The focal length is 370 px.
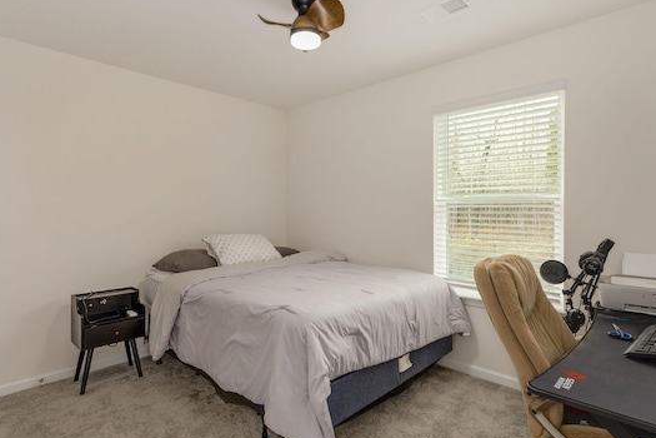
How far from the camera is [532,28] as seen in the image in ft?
8.11

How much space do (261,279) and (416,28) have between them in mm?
2061

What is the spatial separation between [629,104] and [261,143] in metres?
3.30

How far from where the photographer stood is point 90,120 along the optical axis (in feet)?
9.91

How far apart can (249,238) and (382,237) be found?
1.30 meters

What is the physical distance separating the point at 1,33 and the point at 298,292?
273 centimetres

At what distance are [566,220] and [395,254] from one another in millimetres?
1391

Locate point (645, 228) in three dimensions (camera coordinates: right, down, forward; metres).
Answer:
(1.90, 0.06, 2.18)

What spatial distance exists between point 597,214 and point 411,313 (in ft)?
4.42

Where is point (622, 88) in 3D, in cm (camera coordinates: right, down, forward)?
(182, -81, 225)

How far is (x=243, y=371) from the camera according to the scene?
204 cm

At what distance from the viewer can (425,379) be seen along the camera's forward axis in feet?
9.14

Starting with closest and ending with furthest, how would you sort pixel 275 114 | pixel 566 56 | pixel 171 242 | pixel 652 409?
pixel 652 409
pixel 566 56
pixel 171 242
pixel 275 114

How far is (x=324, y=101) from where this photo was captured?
13.2ft

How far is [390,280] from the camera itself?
8.80 ft

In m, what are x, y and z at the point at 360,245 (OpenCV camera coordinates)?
(0.33, 0.27, 3.69)

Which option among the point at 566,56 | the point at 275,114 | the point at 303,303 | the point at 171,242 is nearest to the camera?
the point at 303,303

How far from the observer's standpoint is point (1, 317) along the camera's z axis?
8.66ft

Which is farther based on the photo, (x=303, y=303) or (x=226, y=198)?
(x=226, y=198)

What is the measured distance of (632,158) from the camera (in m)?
2.22

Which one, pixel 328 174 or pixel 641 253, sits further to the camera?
pixel 328 174

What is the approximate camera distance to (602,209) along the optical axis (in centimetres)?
232

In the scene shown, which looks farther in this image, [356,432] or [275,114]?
[275,114]
